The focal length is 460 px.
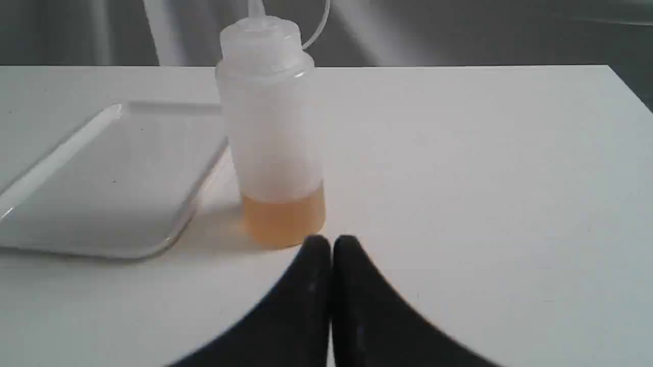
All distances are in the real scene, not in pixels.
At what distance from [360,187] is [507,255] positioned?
0.15 m

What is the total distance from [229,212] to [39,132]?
0.962 ft

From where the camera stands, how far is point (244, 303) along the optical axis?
0.33 m

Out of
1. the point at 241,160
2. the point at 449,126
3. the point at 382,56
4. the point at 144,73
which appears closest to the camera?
the point at 241,160

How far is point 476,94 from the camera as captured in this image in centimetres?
59.1

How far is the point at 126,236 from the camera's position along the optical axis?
1.272 feet

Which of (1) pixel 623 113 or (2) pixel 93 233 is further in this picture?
(1) pixel 623 113

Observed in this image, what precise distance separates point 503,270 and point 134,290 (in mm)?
278

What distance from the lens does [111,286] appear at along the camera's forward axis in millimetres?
344

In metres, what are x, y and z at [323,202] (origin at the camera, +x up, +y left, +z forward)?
(-0.026, 0.003, 0.395)

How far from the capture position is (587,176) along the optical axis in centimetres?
44.5

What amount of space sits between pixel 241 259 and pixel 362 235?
0.336ft

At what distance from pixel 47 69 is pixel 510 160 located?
0.68 m

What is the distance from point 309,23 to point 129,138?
2.374ft

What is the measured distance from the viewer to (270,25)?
0.30 meters

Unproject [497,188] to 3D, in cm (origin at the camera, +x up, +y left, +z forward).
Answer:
(-1.5, -16.2, 43.5)

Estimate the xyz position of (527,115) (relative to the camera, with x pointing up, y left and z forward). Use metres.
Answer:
(0.067, -0.236, 0.540)

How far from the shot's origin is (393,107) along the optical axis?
57.3 cm

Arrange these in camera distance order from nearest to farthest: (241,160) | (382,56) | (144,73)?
(241,160), (144,73), (382,56)

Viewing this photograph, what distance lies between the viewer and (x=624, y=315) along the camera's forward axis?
1.035 feet

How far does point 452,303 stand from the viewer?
1.071 feet

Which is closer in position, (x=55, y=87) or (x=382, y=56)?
(x=55, y=87)
